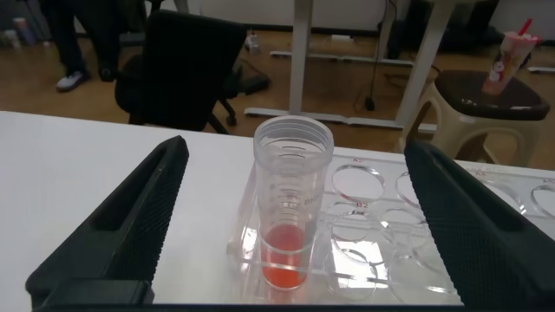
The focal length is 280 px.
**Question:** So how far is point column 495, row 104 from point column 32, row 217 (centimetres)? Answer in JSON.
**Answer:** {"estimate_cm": 110.4}

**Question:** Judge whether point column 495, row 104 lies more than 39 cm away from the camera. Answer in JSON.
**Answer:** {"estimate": true}

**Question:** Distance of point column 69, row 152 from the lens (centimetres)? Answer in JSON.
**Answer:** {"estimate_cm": 28.8}

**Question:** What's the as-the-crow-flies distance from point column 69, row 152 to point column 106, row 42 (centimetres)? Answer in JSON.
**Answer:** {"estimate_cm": 64.2}

